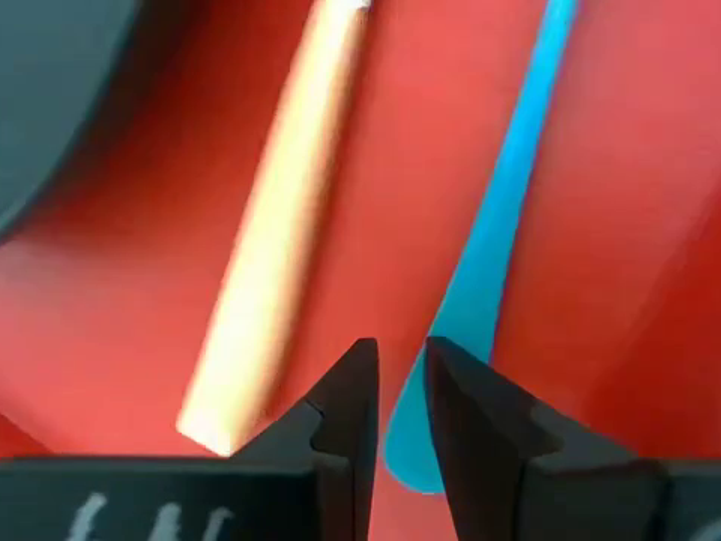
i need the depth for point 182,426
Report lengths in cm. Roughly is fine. 13 centimeters
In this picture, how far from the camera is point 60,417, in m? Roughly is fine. 0.16 meters
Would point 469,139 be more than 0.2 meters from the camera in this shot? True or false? False
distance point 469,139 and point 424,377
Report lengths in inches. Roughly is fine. 2 inches
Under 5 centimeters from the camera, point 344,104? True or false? False
